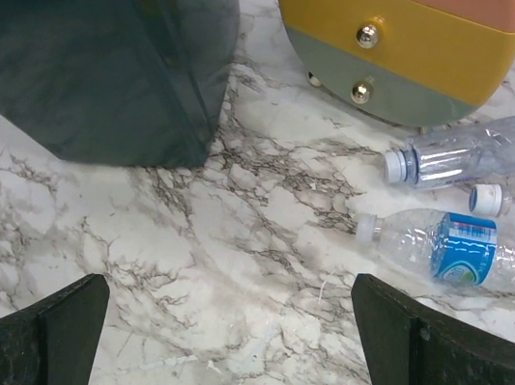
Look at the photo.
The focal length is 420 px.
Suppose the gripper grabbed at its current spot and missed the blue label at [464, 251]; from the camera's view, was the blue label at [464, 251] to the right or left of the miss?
right
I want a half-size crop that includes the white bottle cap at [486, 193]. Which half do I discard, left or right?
left
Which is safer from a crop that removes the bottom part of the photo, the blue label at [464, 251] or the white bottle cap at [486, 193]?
the white bottle cap
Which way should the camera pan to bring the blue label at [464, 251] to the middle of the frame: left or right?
right
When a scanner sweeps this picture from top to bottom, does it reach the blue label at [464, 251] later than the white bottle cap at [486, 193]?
yes
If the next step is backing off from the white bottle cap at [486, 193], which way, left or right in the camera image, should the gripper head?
left
